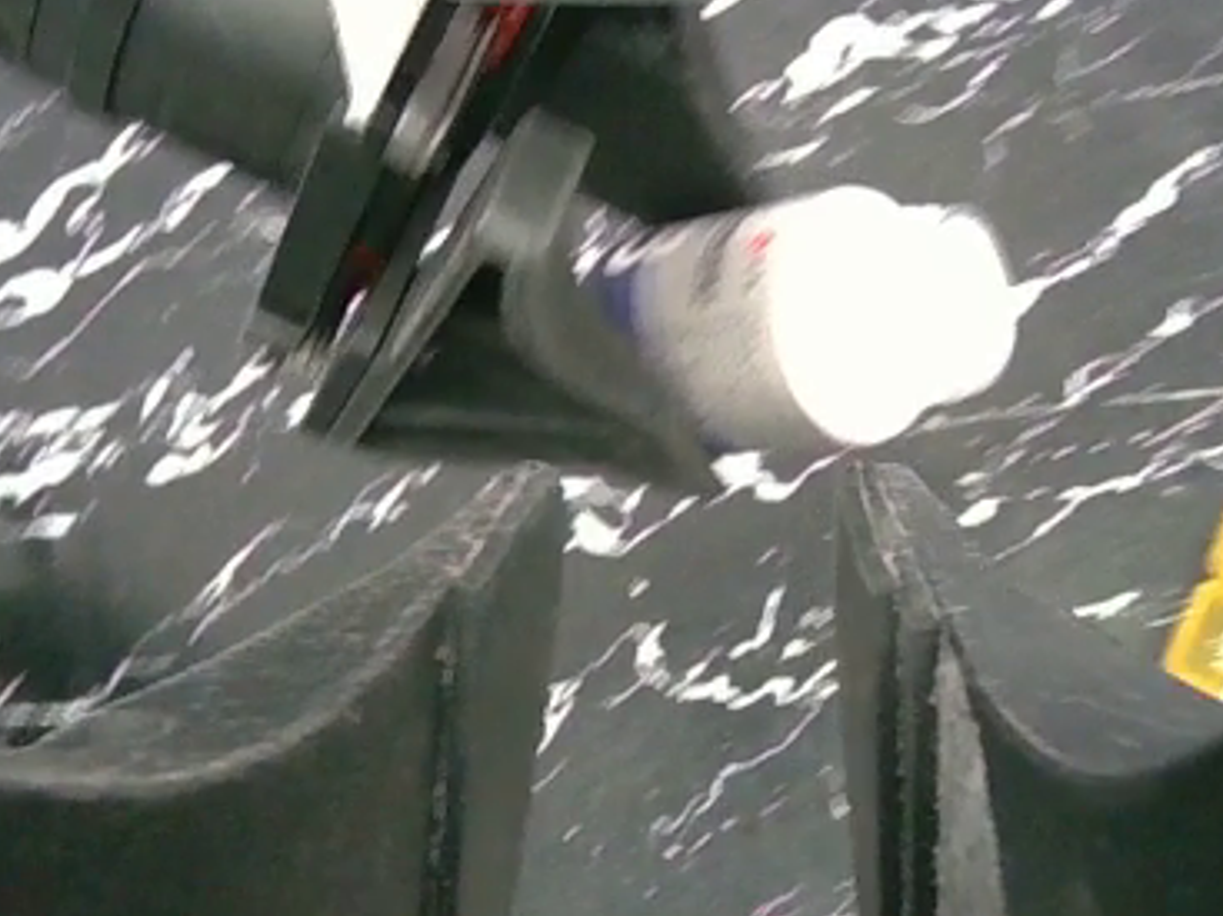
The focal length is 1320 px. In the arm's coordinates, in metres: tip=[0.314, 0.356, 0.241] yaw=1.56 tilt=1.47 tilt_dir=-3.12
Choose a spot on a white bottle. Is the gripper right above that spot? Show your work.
White bottle: at (808, 324)
Spot straight below the gripper: (944, 877)
Error right in the picture ≈ 0.000 m
Error up in the picture ≈ 0.067 m
Picture right, in the arm's axes = (cos(yaw), sin(yaw)) = (cos(1.56), sin(1.56)) = (0.011, 1.000)
Picture up, in the arm's axes = (-sin(yaw), cos(yaw)) = (-1.000, 0.011)
Move = error right × picture right + error up × picture up = 0.000 × (0.011, 1.000) + 0.067 × (-1.000, 0.011) = (-0.067, 0.001) m
New position = tip + move = (0.314, 0.356) + (-0.067, 0.001) = (0.247, 0.357) m
Length of the move = √((-0.067)² + 0.001²) = 0.067 m
Lined up (within 0.02 m)? 0.067 ≥ 0.02, so no
